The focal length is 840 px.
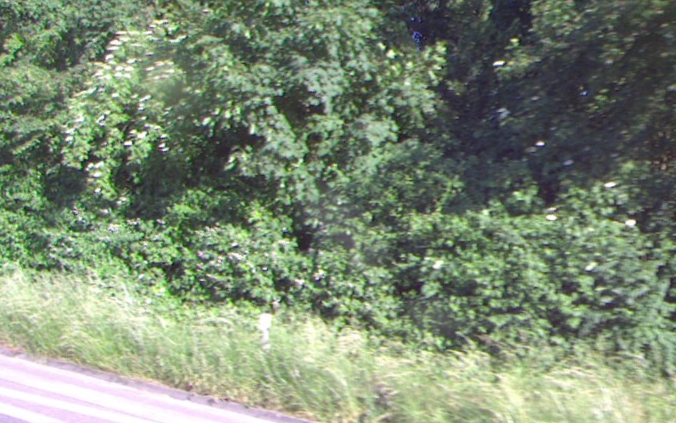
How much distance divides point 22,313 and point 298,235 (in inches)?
191

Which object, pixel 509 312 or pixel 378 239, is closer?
pixel 509 312

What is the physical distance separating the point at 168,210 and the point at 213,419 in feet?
28.0

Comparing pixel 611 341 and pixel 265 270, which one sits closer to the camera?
pixel 611 341

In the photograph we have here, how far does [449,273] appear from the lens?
13.1 m

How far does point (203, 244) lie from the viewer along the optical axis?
56.8ft

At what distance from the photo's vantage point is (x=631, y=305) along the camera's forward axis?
1097cm

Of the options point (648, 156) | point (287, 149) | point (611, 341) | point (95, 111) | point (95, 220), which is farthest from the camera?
point (95, 220)

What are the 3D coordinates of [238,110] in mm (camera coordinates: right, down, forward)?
(-1569, -1569, 15111)

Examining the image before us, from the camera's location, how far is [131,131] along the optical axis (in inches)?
785

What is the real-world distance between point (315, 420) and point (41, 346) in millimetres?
6281

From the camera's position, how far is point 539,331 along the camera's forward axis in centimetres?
1140

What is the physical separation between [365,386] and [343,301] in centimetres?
332

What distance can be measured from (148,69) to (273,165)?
3.72 metres

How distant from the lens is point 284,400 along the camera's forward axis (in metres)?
11.2

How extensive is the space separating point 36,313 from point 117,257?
4325mm

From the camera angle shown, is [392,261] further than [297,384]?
Yes

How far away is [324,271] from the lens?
14.5m

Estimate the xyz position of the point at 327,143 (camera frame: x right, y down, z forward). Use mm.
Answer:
(-127, -1143, 15841)

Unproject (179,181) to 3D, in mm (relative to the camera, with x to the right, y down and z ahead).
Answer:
(-3037, -512, 18034)

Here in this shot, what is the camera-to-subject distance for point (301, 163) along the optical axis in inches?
644

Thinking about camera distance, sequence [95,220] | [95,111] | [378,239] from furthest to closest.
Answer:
[95,220]
[95,111]
[378,239]

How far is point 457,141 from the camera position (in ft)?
57.2
